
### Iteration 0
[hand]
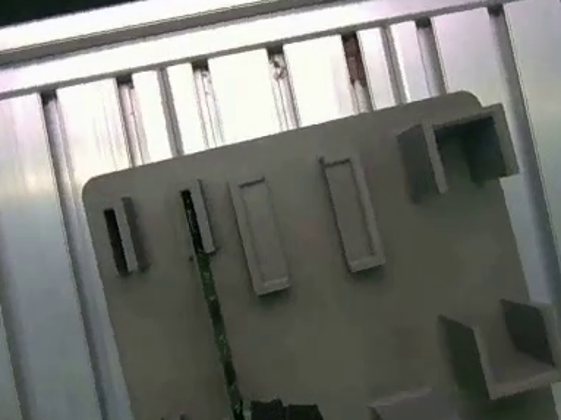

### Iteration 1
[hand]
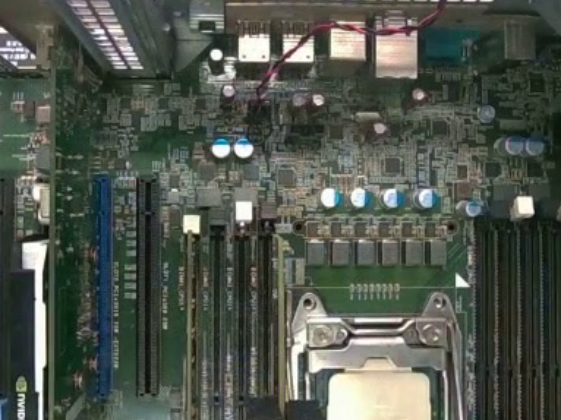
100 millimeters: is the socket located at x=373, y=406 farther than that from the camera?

yes

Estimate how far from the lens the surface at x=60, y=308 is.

approximately 177 millimeters

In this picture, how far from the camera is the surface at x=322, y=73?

approximately 245 millimeters

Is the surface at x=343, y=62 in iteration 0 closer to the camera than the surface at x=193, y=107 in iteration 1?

no

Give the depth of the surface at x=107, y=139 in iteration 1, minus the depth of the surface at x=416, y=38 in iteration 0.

-66 millimeters

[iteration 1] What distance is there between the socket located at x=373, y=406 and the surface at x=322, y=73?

approximately 140 millimeters

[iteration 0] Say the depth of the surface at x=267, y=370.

approximately 290 millimeters

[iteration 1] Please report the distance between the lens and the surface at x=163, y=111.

approximately 244 millimeters

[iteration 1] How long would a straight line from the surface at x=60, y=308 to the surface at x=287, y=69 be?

approximately 132 millimeters

